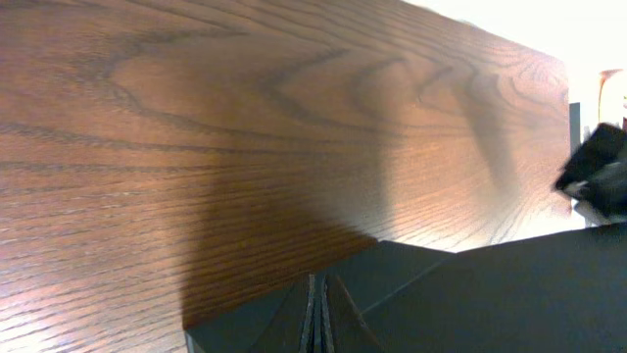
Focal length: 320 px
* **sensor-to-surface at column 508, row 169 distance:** 55.1 centimeters
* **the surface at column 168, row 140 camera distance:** 20.4 centimeters
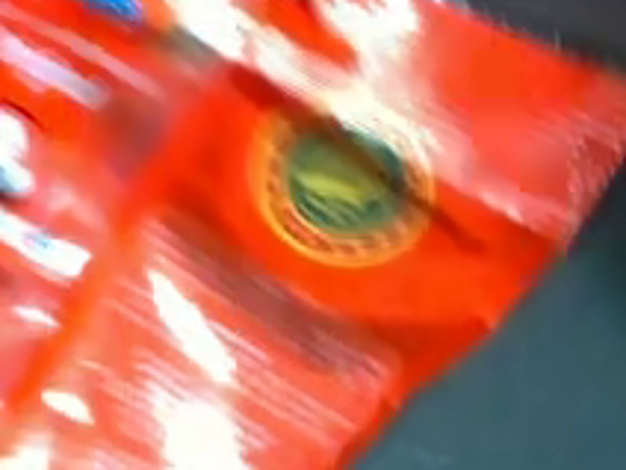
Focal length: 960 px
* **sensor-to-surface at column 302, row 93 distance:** 16.0 centimeters
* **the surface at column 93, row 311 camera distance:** 15.8 centimeters
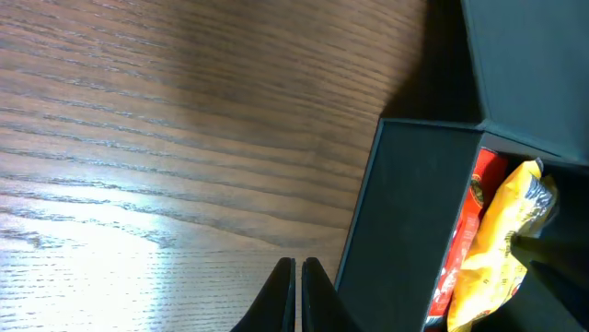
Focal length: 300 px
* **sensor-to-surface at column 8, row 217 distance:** 15.0 centimeters
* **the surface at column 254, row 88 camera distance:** 18.2 centimeters
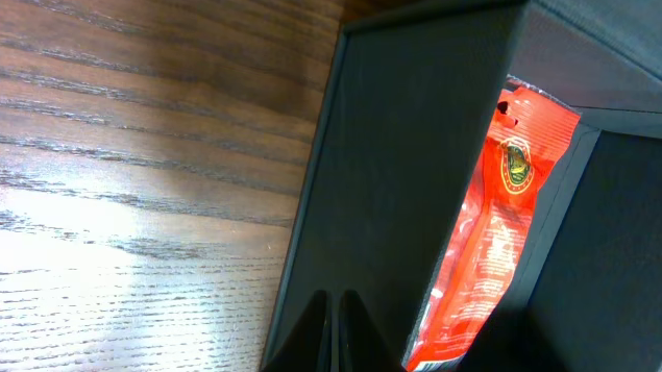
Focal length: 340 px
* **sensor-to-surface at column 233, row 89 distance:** 12.5 centimeters
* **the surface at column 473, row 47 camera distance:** 7.9 centimeters
